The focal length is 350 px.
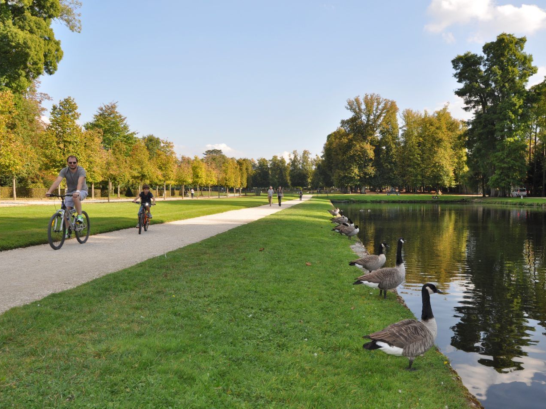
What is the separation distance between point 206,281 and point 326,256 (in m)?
5.03

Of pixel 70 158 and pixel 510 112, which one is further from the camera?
pixel 510 112

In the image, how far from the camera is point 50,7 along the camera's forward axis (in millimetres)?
33568

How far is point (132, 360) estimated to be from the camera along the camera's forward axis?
3921mm

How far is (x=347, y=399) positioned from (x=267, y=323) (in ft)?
6.30

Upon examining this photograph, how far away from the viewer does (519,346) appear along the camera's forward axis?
6.52m

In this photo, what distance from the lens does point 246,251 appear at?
10800 millimetres

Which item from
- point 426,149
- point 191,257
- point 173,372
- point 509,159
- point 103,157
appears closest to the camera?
point 173,372

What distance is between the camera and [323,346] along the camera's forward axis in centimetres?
500

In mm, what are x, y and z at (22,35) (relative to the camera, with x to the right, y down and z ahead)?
(-19973, -13483, 28184)

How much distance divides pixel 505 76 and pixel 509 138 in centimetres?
1021

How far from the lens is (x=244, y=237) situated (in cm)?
1347

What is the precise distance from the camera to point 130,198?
6376 cm

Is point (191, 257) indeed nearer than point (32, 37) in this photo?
Yes

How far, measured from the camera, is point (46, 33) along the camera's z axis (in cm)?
3257

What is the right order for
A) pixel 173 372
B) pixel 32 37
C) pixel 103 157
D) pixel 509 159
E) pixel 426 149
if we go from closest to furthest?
pixel 173 372, pixel 32 37, pixel 103 157, pixel 509 159, pixel 426 149

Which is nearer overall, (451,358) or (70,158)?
(451,358)

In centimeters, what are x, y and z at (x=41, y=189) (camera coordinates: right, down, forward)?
(-3478, -228, 5308)

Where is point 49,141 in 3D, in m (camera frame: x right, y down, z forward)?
(-20.57, -5.80, 32.48)

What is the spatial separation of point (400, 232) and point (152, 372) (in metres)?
20.0

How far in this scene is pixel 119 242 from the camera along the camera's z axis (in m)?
12.4

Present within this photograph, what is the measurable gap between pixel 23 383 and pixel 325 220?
21.2 m

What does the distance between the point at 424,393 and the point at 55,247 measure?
10.7m
